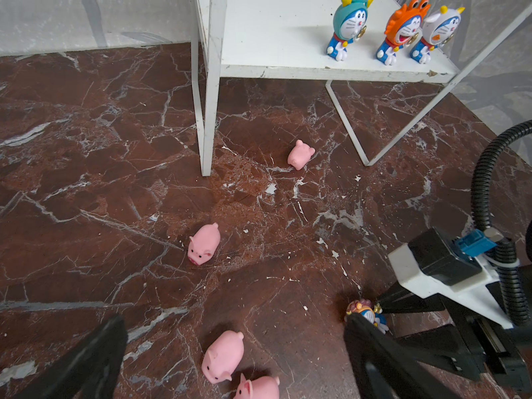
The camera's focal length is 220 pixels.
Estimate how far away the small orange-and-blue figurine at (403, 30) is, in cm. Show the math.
Real span ≈ 3.1 cm
Endpoints: (387, 23), (416, 36)
Span in the image = √((416 − 387)² + (36 − 23)²) = 32 px
Distance from the camera = focal length × real span ÷ span in the image = 220 × 3.1 ÷ 32 = 21.3 cm
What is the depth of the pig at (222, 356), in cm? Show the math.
Real span ≈ 3.3 cm
Endpoints: (207, 349), (238, 363)
Span in the image = √((238 − 207)² + (363 − 349)²) = 34 px
Distance from the camera = focal length × real span ÷ span in the image = 220 × 3.3 ÷ 34 = 21.4 cm
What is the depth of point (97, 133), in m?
0.345
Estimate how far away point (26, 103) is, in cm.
35.1
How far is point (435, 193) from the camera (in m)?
0.390
